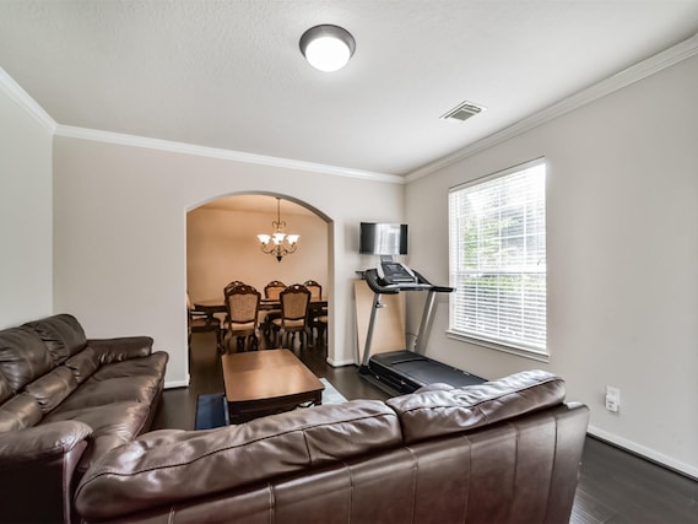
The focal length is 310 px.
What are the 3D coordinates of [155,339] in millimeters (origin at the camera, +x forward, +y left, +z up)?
(3326, 2107, -837)

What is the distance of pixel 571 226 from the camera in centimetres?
265

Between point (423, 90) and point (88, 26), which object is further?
point (423, 90)

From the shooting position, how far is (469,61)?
84.8 inches

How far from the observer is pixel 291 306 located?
5.07m

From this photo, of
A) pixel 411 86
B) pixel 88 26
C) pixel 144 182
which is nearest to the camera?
pixel 88 26

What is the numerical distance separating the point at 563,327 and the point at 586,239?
752mm

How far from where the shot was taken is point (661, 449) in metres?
2.12

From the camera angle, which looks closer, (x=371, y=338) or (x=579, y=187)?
(x=579, y=187)

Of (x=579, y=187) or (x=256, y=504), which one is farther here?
(x=579, y=187)

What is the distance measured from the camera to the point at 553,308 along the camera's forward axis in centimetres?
278

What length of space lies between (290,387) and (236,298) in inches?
98.4

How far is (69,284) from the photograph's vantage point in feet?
9.93

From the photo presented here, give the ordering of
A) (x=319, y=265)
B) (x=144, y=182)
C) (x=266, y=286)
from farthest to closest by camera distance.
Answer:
1. (x=319, y=265)
2. (x=266, y=286)
3. (x=144, y=182)

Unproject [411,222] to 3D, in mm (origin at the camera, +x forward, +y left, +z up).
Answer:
(4667, -926, 586)

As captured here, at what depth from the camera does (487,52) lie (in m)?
2.06

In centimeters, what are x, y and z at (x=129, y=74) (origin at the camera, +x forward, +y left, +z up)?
(221, 159, 136)

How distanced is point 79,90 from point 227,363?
260 cm

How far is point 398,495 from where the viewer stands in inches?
34.8

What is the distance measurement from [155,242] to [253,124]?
1676 millimetres

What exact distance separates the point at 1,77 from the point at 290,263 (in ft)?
19.1

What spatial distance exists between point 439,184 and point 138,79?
334 centimetres

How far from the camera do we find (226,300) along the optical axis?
15.2ft
